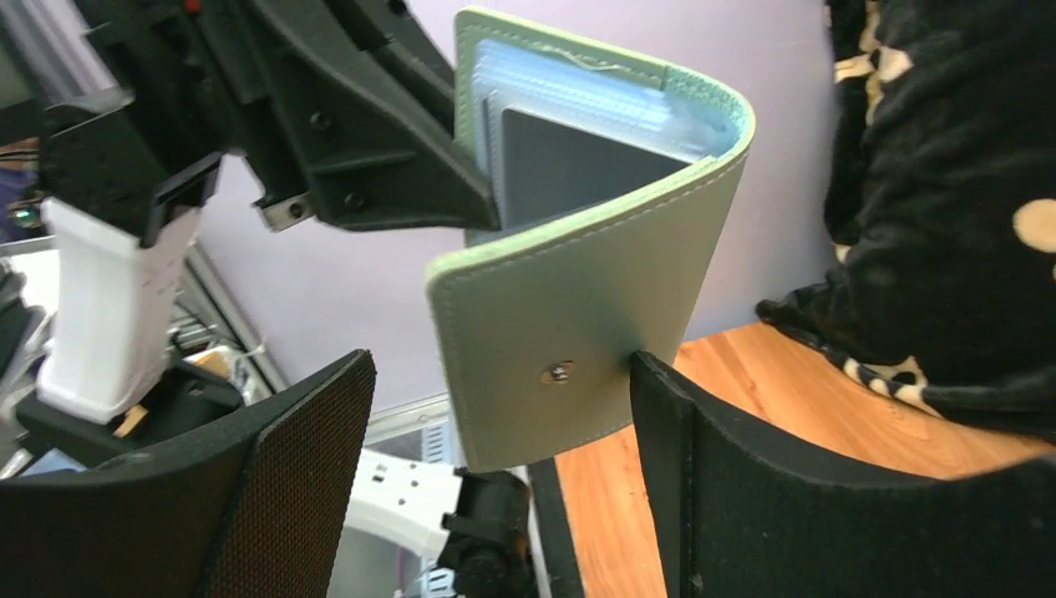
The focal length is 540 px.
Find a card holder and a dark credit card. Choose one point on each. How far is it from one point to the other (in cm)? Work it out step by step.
Card holder: at (585, 324), depth ~ 11.8 cm
Dark credit card: at (579, 162), depth ~ 13.5 cm
Offset in the image plane ~ 4.0 cm
Depth offset = 13.5 - 11.8 = 1.7 cm
Straight-line distance = sqrt(offset in the image plane**2 + depth offset**2) = sqrt(4.0**2 + 1.7**2) = 4.3 cm
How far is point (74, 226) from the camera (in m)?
0.28
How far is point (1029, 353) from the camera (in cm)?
47.9
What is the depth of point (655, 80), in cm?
12.1
